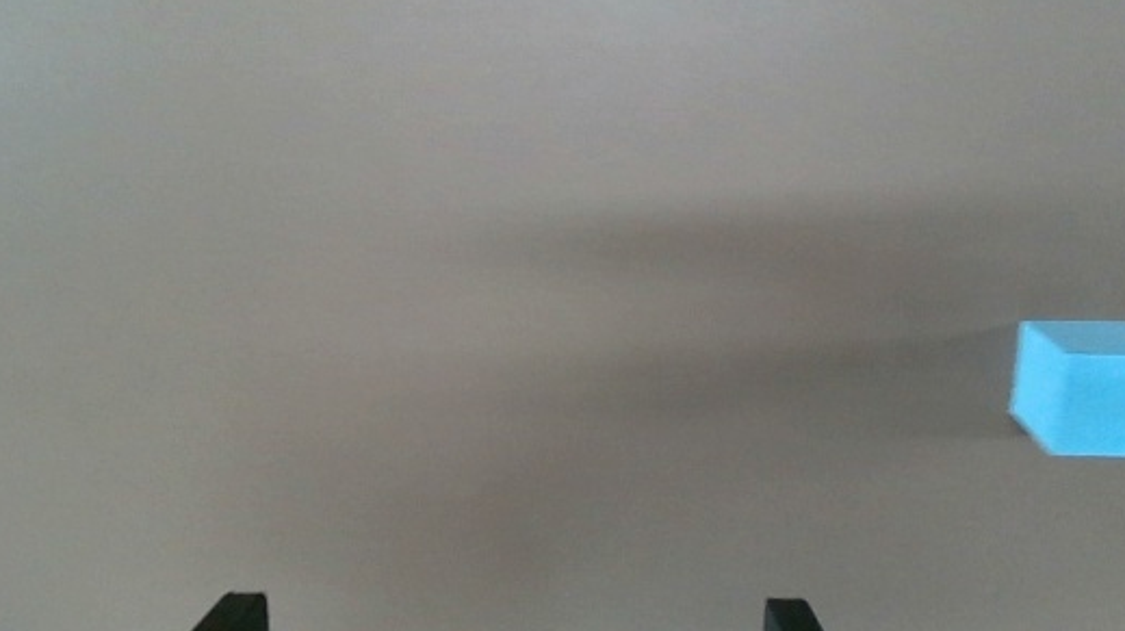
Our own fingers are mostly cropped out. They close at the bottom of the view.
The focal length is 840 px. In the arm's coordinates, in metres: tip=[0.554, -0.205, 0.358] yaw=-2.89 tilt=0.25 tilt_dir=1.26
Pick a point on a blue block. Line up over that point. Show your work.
Blue block: pixel (1097, 384)
Spot straight below the gripper: (636, 220)
Offset right in the picture ≈ 0.252 m
Offset up in the picture ≈ -0.076 m
Picture right, in the arm's axes = (cos(yaw), sin(yaw)) = (cos(-2.89), sin(-2.89)) = (-0.969, -0.249)
Picture up, in the arm's axes = (-sin(yaw), cos(yaw)) = (0.249, -0.969)
Move = offset right · picture right + offset up · picture up = 0.252 · (-0.969, -0.249) + (-0.076) · (0.249, -0.969) = (-0.263, 0.011) m
New position = tip + move = (0.554, -0.205) + (-0.263, 0.011) = (0.291, -0.194) m
Length of the move = √((-0.263)² + 0.011²) = 0.263 m
Already lined up (within 0.02 m)? 0.263 ≥ 0.02, so no
